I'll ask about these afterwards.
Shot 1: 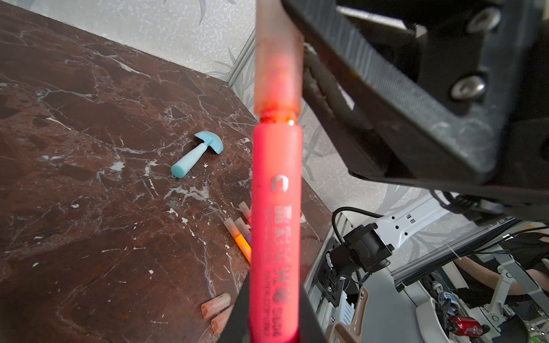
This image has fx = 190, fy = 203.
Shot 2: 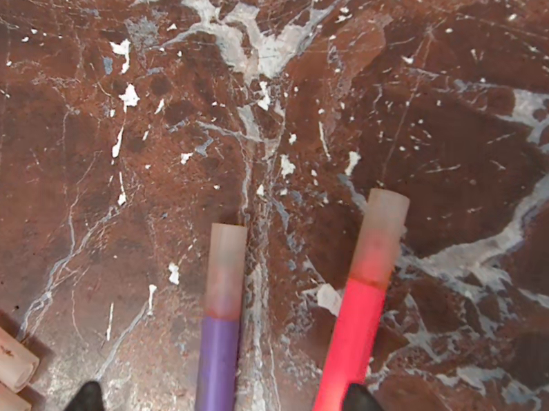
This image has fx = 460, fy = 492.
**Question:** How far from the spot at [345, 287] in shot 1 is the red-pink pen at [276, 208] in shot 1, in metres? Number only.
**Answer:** 0.517

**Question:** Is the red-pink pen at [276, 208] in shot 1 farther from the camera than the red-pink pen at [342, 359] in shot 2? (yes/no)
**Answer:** no

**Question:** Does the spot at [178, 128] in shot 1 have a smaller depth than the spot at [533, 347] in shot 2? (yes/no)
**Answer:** no

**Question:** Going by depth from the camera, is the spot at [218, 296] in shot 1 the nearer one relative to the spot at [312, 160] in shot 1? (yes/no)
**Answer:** yes

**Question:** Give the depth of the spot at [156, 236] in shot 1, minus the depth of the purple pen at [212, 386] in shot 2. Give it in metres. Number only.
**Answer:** 0.068

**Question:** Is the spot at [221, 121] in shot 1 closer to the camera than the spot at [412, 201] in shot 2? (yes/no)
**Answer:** no

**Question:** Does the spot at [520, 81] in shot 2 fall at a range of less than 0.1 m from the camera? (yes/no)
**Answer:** no

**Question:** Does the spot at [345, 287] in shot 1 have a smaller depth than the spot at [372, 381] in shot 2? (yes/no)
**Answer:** no

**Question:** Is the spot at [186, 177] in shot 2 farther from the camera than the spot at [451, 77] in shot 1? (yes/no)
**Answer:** yes

